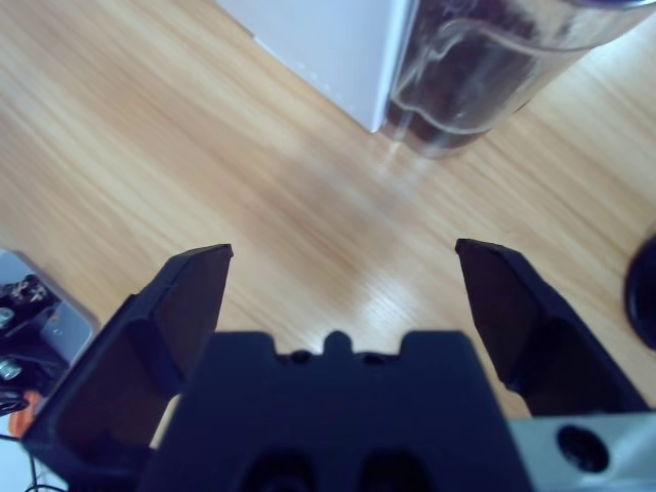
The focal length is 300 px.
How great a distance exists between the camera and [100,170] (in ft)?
0.83

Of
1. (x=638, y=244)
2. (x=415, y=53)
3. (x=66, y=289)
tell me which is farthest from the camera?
(x=66, y=289)

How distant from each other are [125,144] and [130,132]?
0.41 inches

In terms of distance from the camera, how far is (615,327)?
0.803ft

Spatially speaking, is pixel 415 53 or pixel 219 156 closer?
pixel 415 53

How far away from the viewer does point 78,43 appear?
250 mm

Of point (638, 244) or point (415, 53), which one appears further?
point (638, 244)

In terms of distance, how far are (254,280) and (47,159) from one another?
0.684ft

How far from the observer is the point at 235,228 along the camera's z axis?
0.25 meters

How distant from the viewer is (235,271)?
0.26m

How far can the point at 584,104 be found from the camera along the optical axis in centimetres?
23.5

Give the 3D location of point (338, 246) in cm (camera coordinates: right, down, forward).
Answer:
(0.2, -1.2, 25.0)

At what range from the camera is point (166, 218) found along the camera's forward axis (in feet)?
0.83

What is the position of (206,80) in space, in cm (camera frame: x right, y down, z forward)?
(-10.6, -14.7, 24.7)

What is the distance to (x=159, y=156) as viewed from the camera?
25.2cm

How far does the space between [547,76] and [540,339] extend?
112 mm

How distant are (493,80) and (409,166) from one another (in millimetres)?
115

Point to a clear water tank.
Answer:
(482, 73)
